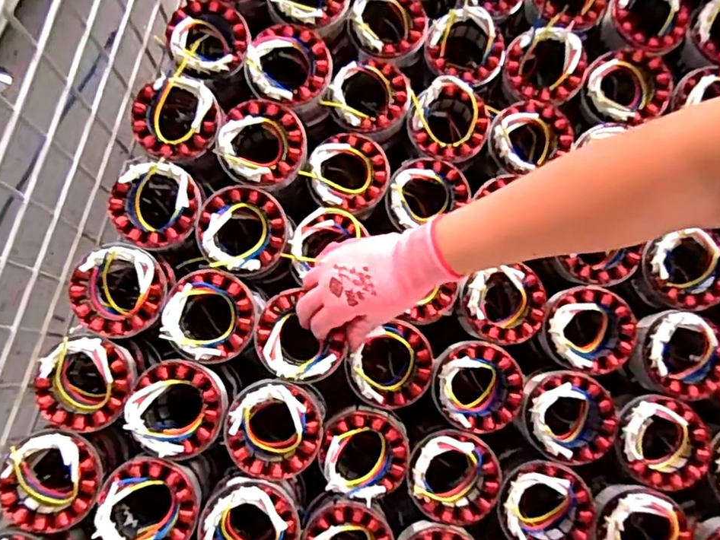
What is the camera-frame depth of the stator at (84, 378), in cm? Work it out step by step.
Opposite edges: (33, 383), (134, 383)
Real size across the line of sight ~ 9.5 cm
Size in the image = 134 - 33 = 101 px
Focal length ~ 570 px
Distance from the camera = focal length * real size / size in the image = 570 * 9.5 / 101 = 53.6 cm
